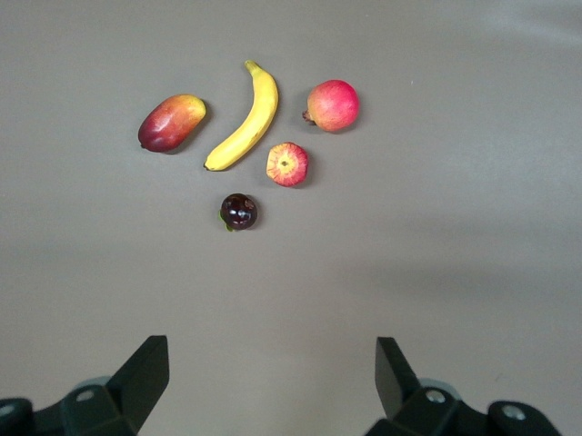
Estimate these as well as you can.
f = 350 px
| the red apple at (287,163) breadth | 6 cm |
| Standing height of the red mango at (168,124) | 5 cm |
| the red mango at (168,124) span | 12 cm |
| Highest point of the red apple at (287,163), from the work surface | 6 cm |
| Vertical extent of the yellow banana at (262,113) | 4 cm |
